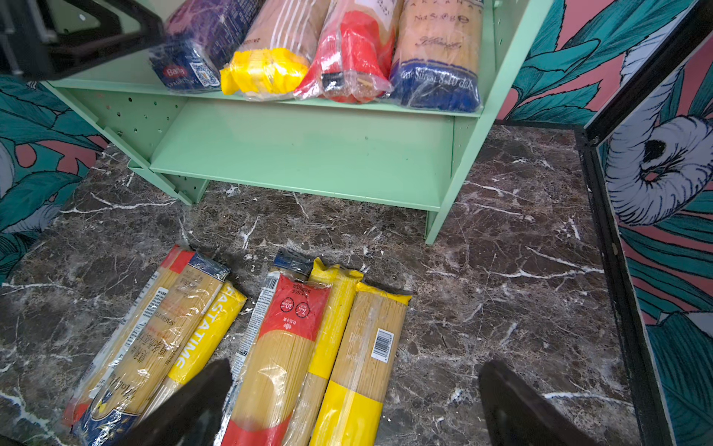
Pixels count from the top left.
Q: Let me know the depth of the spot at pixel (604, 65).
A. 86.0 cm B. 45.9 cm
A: B.
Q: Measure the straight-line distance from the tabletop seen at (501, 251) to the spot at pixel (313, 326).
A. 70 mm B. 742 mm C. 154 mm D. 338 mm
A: D.
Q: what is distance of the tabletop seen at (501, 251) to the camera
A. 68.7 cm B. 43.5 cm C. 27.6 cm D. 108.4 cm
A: B.
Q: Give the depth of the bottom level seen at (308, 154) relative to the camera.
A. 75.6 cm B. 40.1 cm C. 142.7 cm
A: B.
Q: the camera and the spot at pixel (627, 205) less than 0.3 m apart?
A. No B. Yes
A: A.
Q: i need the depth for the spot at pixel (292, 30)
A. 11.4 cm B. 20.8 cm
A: B.
